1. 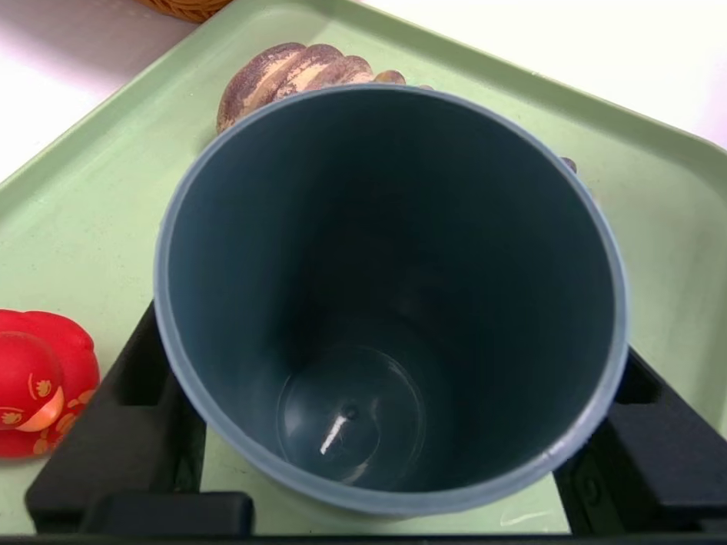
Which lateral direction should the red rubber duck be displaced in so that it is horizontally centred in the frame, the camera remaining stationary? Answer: Right.
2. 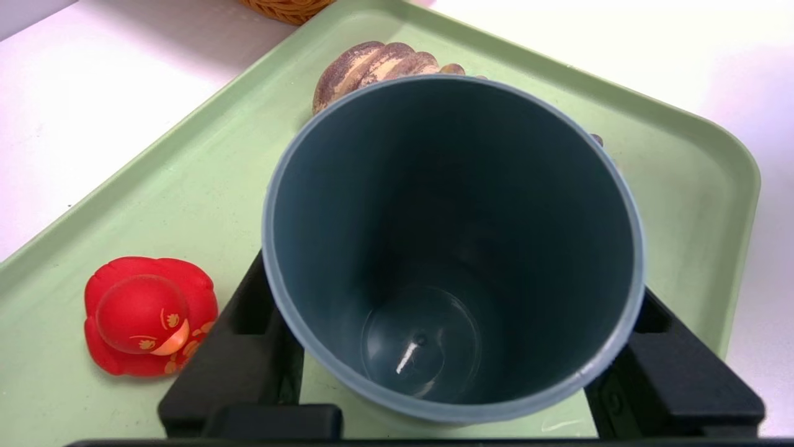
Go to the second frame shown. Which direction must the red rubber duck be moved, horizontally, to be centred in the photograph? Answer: Right.
